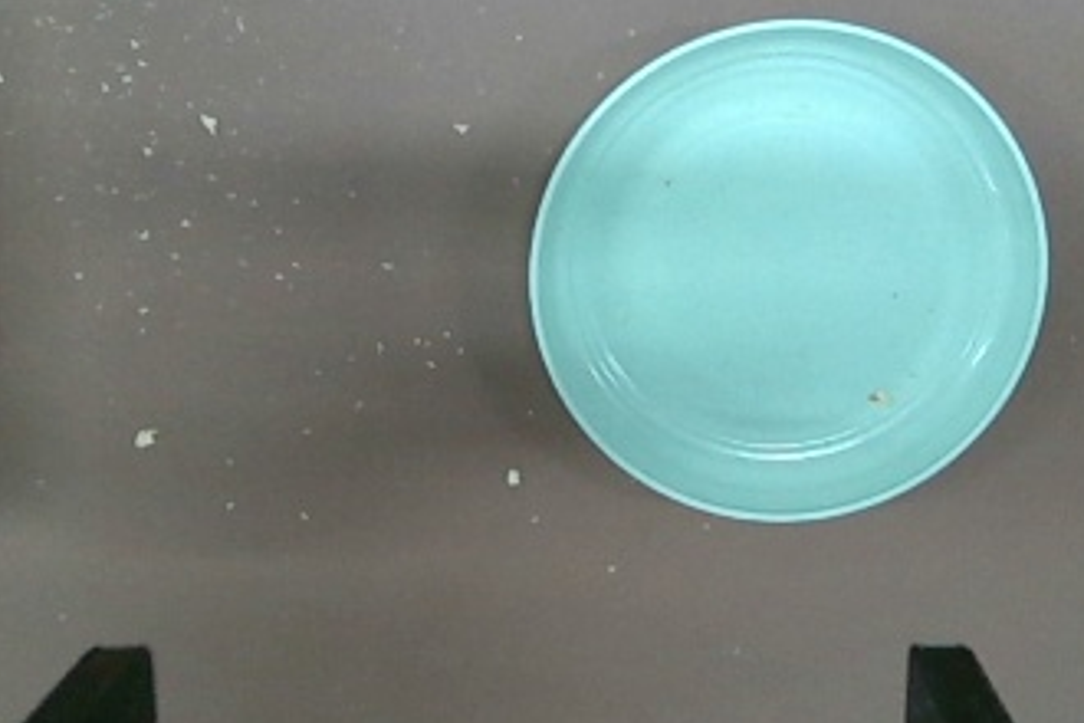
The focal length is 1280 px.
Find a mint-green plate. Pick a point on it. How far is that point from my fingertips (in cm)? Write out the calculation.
Where the fingertips would meet: pixel (535, 673), depth ≈ 16.4 cm
Mint-green plate: pixel (790, 244), depth ≈ 50.3 cm
Ahead = object depth - fingertip depth = 50.3 - 16.4 = 33.9 cm
Right of the fingertips ≈ 7.9 cm
Down from the fingertips ≈ -4.1 cm
Distance = sqrt(ahead^2 + right^2 + down^2) = sqrt(33.9^2 + 7.9^2 + (-4.1)^2) = 35.0 cm
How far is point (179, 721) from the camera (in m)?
0.546
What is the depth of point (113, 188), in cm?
49.9
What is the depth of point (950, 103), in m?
0.480
